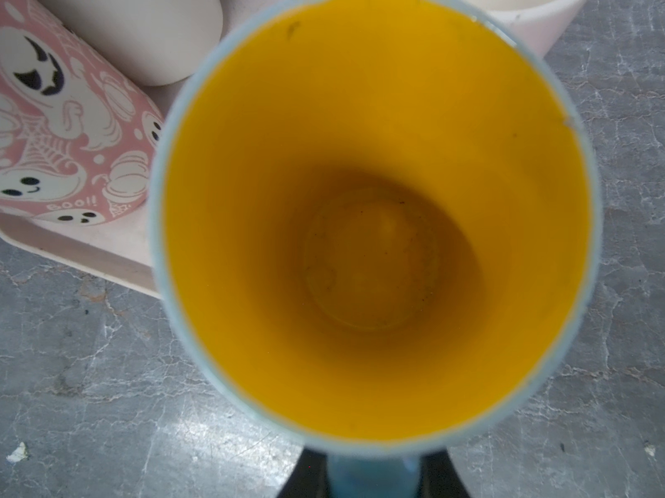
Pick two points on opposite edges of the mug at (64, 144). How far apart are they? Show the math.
Physical size ≈ 8.5 cm
Edge pixels: (64, 27), (64, 222)
Apparent size = 222 - 27 = 195 px
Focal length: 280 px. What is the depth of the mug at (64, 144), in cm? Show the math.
Depth = focal length × physical size / apparent size = 280 × 8.5 / 195 = 12.2 cm
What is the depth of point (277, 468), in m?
0.15
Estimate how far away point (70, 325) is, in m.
0.16
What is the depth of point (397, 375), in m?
0.08
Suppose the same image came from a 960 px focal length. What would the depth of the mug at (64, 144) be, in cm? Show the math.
Depth = focal length × physical size / apparent size = 960 × 8.5 / 195 = 41.8 cm
